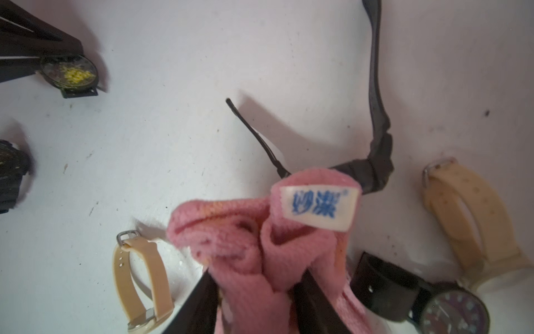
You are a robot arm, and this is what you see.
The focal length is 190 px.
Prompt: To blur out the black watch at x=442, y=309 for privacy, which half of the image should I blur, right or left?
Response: right

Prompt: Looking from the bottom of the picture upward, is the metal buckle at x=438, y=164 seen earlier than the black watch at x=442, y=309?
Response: no

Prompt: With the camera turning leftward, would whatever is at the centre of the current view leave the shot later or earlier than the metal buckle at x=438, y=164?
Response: later

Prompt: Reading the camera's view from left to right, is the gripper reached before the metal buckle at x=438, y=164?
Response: yes

